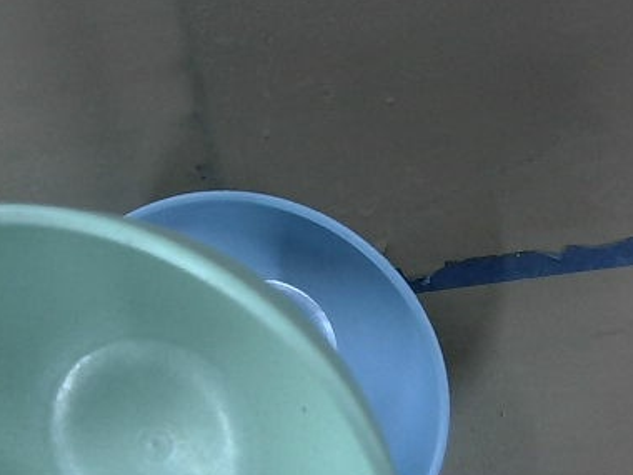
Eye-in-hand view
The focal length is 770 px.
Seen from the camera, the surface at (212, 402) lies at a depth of 19.8cm.
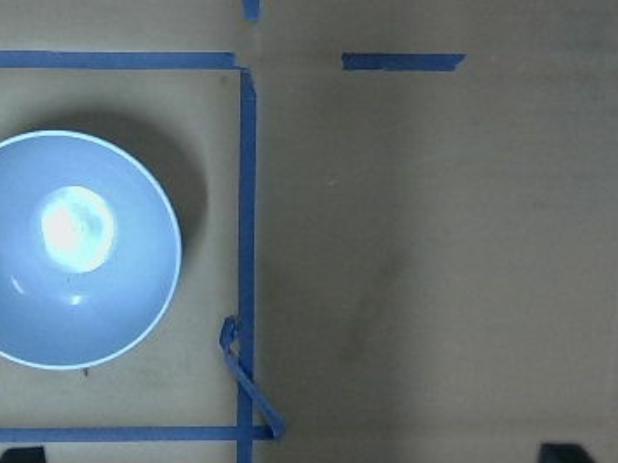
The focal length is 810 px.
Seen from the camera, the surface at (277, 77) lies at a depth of 47.2cm.
